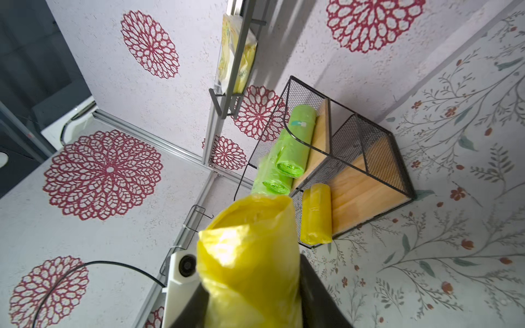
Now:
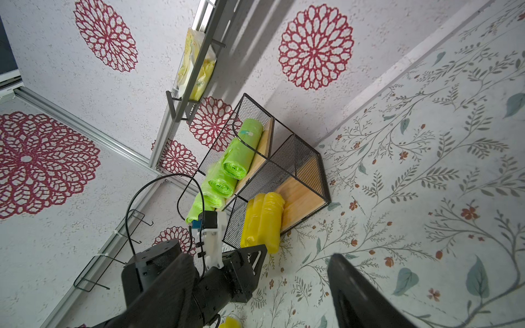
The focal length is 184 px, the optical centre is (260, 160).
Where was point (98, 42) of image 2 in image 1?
[144, 54]
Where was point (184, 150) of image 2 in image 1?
[232, 144]
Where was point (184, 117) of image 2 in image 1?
[229, 112]
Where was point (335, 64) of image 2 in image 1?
[407, 9]
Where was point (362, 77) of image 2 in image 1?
[449, 17]
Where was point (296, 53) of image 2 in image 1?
[350, 9]
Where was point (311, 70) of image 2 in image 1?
[371, 26]
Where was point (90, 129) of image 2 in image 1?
[150, 137]
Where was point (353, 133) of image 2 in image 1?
[441, 96]
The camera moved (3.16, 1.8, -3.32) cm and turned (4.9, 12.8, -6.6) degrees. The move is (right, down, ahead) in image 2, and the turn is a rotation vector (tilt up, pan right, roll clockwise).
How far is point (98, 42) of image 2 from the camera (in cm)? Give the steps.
Same point in image 1: (144, 54)
Lens distortion: small, but non-square pixels can throw off triangulation
Depth ≈ 52.8 cm
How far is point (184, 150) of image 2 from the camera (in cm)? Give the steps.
Same point in image 1: (232, 144)
Lens distortion: small
With the camera's turn undone = (232, 144) rotated by (-4.9, -12.8, 6.6) degrees = (189, 154)
Shift in x = 189 − 184 = 5 px, too small to triangulate
Depth ≈ 75.2 cm
